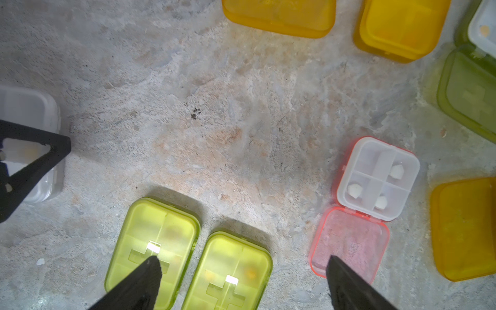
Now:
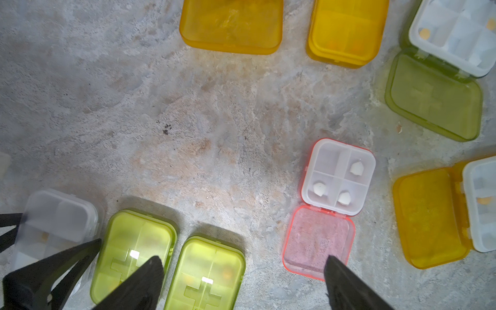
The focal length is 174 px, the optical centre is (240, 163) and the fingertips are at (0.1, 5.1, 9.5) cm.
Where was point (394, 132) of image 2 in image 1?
[438, 136]
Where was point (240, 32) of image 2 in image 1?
[285, 11]
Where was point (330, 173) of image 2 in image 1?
[370, 174]
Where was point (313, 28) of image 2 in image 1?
[367, 13]
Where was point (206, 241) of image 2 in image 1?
[232, 237]
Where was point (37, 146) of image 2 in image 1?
[51, 121]
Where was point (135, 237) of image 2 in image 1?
[157, 228]
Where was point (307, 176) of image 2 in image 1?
[345, 176]
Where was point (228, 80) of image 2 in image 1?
[266, 64]
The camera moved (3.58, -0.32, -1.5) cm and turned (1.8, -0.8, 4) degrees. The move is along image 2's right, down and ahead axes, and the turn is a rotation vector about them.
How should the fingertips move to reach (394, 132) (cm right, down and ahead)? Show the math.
In image 1: (438, 136)
Lens distortion: small
Corrected for the turn = (438, 136) rotated by (-1.8, 0.8, -4) degrees = (440, 127)
Disparity in x = 440 - 394 = 46 px
Pixels from centre = 440 - 240 = 200 px
Depth = (focal length * move right - pixels from centre * move ahead) / disparity = (174 * 3.58 - 200 * (-1.5)) / 46 = (622.92 - (-300)) / 46 = 922.92 / 46 = 20.1 cm
Right of the camera ≈ 17.9 cm
Down from the camera ≈ -3.4 cm
Offset = (right, down, depth) - fingertips = (17.9, -3.4, 20.1) - (0.1, 5.1, 9.5) = (17.8, -8.5, 10.6) cm
Between the fingers? no
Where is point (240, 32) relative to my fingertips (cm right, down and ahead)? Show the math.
In image 1: (285, 11)
Lens distortion: small
Corrected for the turn = (285, 11) rotated by (-1.8, 0.8, -4) degrees = (276, 17)
Disparity in x = 276 - 240 = 36 px
Pixels from centre = 276 - 240 = 36 px
Depth = (focal length * move right - pixels from centre * move ahead) / disparity = (174 * 3.58 - 36 * (-1.5)) / 36 = (622.92 - (-54)) / 36 = 676.92 / 36 = 18.8 cm
Right of the camera ≈ 0.1 cm
Down from the camera ≈ -13.3 cm
Offset = (right, down, depth) - fingertips = (0.1, -13.3, 18.8) - (0.1, 5.1, 9.5) = (0.0, -18.4, 9.3) cm
Between the fingers? no
